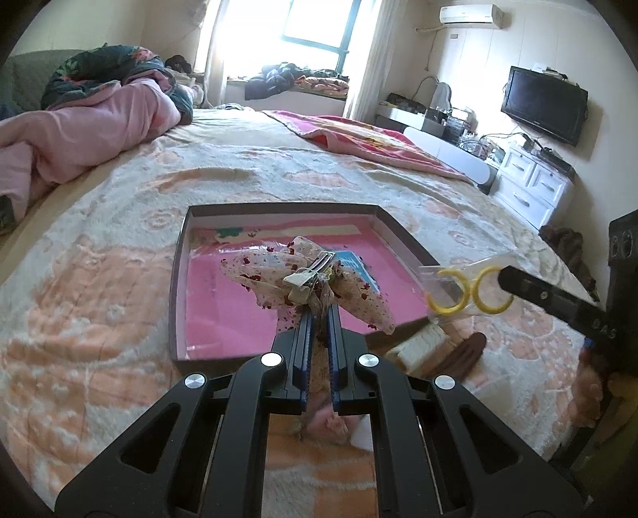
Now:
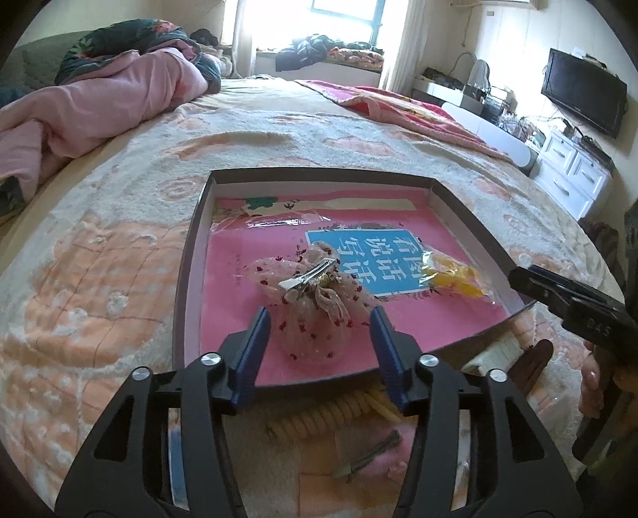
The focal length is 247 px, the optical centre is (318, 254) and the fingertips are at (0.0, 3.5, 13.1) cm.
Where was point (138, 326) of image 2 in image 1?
[135, 328]
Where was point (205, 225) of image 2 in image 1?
[186, 251]
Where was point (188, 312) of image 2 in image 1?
[177, 317]
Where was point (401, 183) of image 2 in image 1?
[349, 212]
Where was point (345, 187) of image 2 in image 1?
[300, 218]
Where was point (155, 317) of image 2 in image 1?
[149, 321]
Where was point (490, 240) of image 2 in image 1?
[423, 255]
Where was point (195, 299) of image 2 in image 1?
[182, 307]
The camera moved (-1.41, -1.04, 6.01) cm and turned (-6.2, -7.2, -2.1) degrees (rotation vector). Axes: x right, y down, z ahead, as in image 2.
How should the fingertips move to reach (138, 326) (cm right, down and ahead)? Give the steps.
Same point in image 1: (135, 328)
Lens distortion: too large to triangulate
Estimated depth ≈ 14.2 cm
Right of the camera ≈ -13.4 cm
Down from the camera ≈ 5.4 cm
Offset = (right, down, depth) - fingertips = (-13.4, 5.4, 14.2) - (0.0, 3.5, 13.1) = (-13.4, 1.9, 1.1) cm
Between the fingers? no
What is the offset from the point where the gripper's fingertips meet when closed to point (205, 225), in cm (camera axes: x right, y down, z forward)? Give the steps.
Same point in image 1: (186, 251)
Lens distortion: too large to triangulate
Estimated depth ≈ 20.8 cm
Right of the camera ≈ -10.3 cm
Down from the camera ≈ -2.6 cm
Offset = (right, down, depth) - fingertips = (-10.3, -2.6, 20.8) - (0.0, 3.5, 13.1) = (-10.3, -6.1, 7.7) cm
Between the fingers? no
